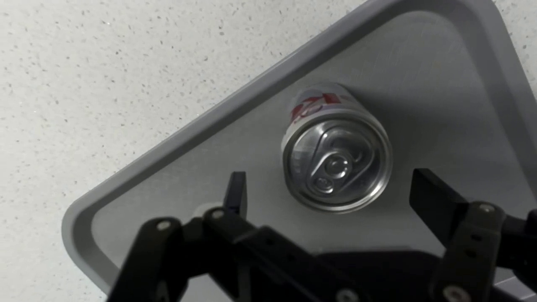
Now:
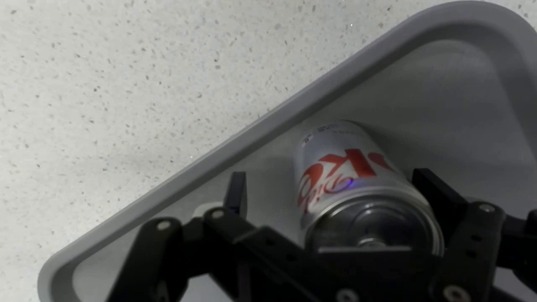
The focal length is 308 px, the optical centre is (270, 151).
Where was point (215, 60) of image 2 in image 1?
[220, 27]
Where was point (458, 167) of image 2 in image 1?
[431, 127]
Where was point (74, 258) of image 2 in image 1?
[93, 205]
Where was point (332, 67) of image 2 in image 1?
[320, 35]
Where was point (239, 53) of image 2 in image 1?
[240, 21]
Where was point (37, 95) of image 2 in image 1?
[67, 57]
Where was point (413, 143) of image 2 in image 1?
[391, 104]
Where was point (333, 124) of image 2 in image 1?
[319, 83]
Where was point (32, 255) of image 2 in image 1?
[57, 203]
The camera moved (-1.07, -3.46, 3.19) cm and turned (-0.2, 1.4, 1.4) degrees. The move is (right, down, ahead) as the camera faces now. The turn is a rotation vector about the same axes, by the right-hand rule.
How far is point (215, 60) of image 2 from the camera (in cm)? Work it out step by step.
In image 1: (220, 27)
Lens distortion: small
With the camera's turn undone = (220, 27) rotated by (0.2, -1.4, -1.4) degrees = (209, 27)
Shift in y = 27 − 60 = -33 px
Pixels from centre = 27 − 151 = -124 px
Depth = (focal length × move down − pixels from centre × move ahead) ÷ shift = (308 × (-3.46) − (-124) × 3.19) ÷ (-33) = (-1065.68 − (-395.56)) ÷ (-33) = -670.12 ÷ (-33) = 20.3 cm
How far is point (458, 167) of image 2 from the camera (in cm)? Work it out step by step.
In image 1: (431, 127)
Lens distortion: small
With the camera's turn undone = (431, 127) rotated by (0.2, -1.4, -1.4) degrees = (421, 122)
Shift in y = 122 − 167 = -45 px
Pixels from centre = 122 − 151 = -29 px
Depth = (focal length × move down − pixels from centre × move ahead) ÷ shift = (308 × (-3.46) − (-29) × 3.19) ÷ (-45) = (-1065.68 − (-92.51)) ÷ (-45) = -973.17 ÷ (-45) = 21.6 cm
